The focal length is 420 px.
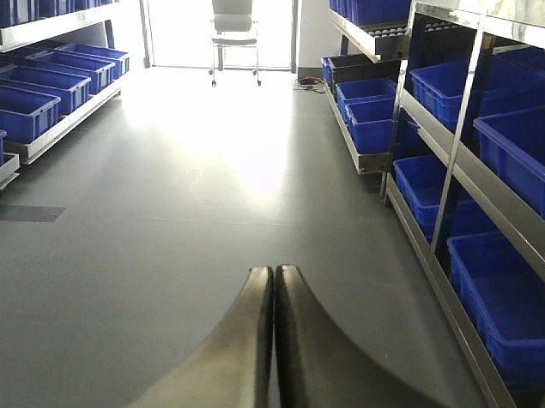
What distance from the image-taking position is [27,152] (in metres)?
2.29

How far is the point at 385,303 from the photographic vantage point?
149.5cm

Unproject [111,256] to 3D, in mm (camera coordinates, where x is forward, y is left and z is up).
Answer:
(1769, 664, -217)

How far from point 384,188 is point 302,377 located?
6.918 feet

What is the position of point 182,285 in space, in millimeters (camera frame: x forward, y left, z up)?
(1629, 342, -308)

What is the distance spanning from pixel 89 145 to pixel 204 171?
88.9 centimetres

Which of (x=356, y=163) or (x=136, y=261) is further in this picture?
(x=356, y=163)

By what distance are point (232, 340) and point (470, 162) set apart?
1.24 metres

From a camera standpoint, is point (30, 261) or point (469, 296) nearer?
point (469, 296)

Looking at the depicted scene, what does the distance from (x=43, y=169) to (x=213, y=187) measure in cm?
101.5

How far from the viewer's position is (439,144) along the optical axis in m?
1.41

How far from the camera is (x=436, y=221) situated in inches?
55.78

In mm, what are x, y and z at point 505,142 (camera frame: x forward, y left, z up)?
(953, -520, 137)

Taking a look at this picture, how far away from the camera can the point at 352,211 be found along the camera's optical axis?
2141mm

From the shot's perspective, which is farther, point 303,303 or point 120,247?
point 120,247

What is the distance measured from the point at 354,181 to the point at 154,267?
125.0cm

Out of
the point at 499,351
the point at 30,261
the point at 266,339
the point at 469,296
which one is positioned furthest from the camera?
the point at 30,261

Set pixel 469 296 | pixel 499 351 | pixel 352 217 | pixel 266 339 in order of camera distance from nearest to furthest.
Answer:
pixel 266 339, pixel 499 351, pixel 469 296, pixel 352 217

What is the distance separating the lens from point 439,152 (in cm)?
141.6

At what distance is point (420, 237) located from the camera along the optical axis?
1.57 m

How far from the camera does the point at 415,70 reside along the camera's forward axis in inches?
64.49

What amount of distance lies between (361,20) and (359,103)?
430 mm

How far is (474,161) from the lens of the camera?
3.757ft
